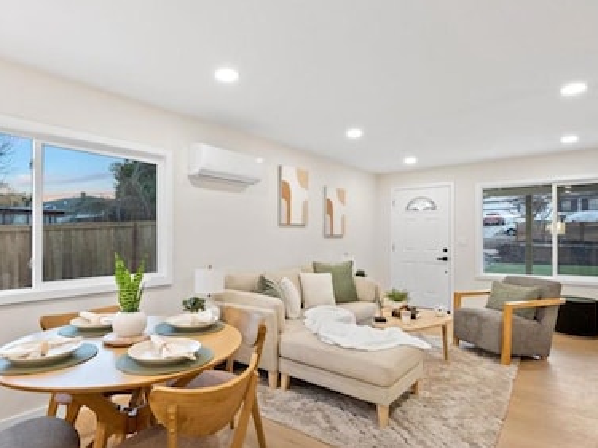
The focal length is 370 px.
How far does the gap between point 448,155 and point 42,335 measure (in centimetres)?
498

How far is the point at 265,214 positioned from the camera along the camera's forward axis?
432 centimetres

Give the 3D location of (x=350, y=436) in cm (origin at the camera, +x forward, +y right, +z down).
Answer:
(229, 30, 132)

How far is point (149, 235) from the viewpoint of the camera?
326 centimetres

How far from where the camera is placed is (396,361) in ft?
8.21

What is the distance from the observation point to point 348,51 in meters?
2.33

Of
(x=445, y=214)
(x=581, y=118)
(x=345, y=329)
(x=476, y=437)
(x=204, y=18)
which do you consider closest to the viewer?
(x=204, y=18)

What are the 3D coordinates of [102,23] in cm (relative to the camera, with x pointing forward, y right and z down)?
(194, -104, -105)

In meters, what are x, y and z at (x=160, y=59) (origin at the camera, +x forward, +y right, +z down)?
(2.35, -0.89, -1.03)

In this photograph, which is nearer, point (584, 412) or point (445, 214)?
point (584, 412)

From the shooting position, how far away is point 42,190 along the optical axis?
255 centimetres

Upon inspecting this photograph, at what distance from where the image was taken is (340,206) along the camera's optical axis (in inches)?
221

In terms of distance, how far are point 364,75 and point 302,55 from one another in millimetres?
546

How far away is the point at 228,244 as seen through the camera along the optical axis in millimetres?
3842

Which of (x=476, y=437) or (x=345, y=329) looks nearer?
(x=476, y=437)

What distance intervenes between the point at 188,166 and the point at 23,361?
2298 millimetres

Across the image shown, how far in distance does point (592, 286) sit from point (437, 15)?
456cm

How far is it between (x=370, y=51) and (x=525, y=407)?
2.70 metres

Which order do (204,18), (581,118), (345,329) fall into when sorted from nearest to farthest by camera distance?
1. (204,18)
2. (345,329)
3. (581,118)

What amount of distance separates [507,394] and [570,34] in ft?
8.17

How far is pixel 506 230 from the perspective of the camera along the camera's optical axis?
565 centimetres

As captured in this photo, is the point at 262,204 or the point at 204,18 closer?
the point at 204,18

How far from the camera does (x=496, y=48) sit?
231 centimetres
